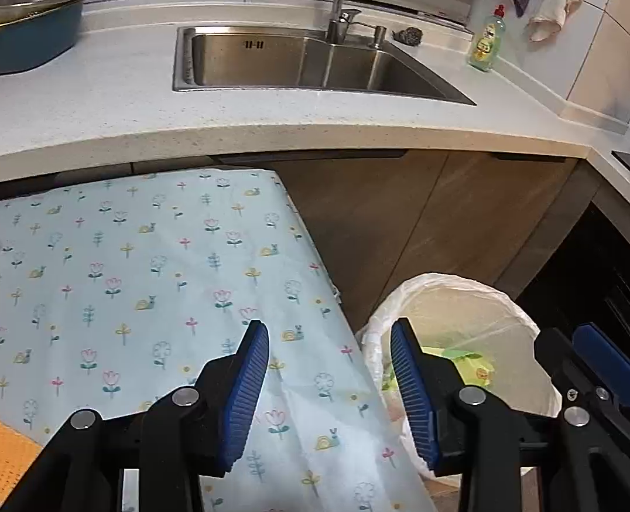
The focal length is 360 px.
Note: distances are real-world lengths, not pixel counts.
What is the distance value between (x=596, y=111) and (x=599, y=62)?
0.668 feet

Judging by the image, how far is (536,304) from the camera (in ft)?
3.282

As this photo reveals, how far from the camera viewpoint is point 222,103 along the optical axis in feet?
1.450

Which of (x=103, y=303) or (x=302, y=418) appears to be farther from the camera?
(x=103, y=303)

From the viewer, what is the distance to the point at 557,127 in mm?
713

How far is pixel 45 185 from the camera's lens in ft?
1.216

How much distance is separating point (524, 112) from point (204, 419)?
91.6cm

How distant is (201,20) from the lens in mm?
735

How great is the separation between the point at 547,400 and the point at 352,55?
86.4 centimetres

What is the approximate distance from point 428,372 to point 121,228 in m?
0.363

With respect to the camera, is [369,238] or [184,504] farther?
[369,238]

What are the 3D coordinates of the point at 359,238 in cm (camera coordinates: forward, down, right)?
(68.7, -3.3, 8.6)

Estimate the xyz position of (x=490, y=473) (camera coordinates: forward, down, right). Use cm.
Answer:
(5.7, 4.4, 3.5)

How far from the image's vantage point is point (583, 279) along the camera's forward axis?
816 mm

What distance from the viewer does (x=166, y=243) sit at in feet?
1.159

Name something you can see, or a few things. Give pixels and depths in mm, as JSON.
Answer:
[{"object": "yellow-green wrapper", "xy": [468, 363], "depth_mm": 434}, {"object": "counter", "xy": [105, 117], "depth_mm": 382}, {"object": "floral cloth", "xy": [140, 275], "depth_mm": 321}, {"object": "white bag", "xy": [473, 290], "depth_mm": 413}, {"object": "sink", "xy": [304, 58], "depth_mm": 832}]

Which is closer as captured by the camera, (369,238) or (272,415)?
(272,415)

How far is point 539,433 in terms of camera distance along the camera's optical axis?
6.9cm
